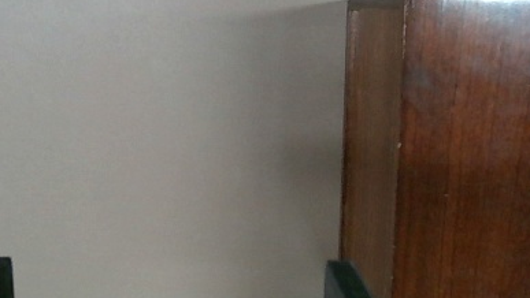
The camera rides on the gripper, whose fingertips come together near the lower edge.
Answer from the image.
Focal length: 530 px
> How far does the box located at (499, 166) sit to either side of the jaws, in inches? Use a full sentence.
To line the gripper up with the box located at (499, 166), it needs to move 9.1 in right.
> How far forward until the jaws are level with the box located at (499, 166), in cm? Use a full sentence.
Along the gripper's pointing direction, the box located at (499, 166) lies ahead of the fingertips by 22.5 cm.
